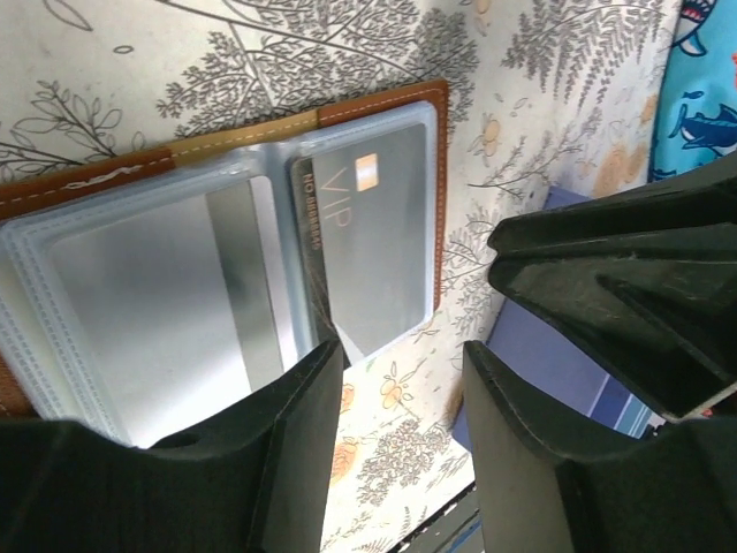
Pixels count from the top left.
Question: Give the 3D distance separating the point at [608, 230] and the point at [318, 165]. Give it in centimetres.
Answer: 9.8

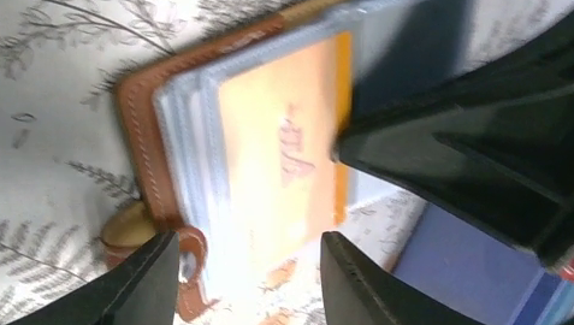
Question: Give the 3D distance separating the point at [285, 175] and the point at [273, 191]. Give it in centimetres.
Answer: 0.7

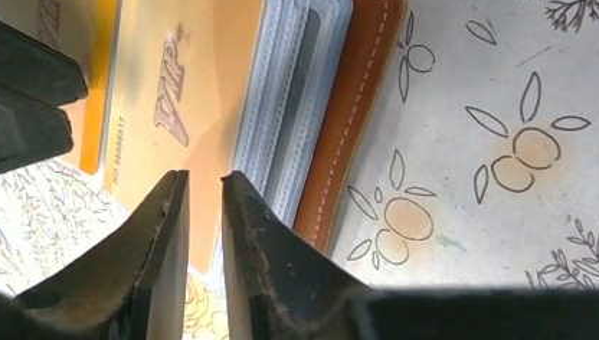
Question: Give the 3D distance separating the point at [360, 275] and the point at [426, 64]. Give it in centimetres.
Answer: 6.3

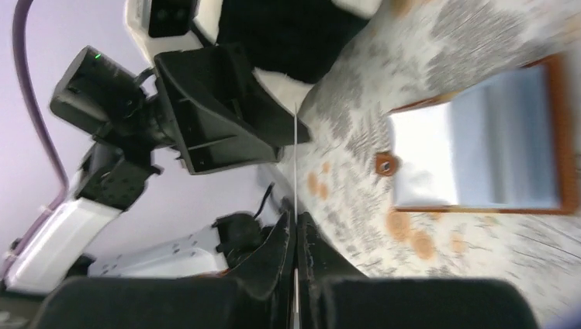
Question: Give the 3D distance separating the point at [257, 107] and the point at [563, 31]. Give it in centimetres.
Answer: 22.1

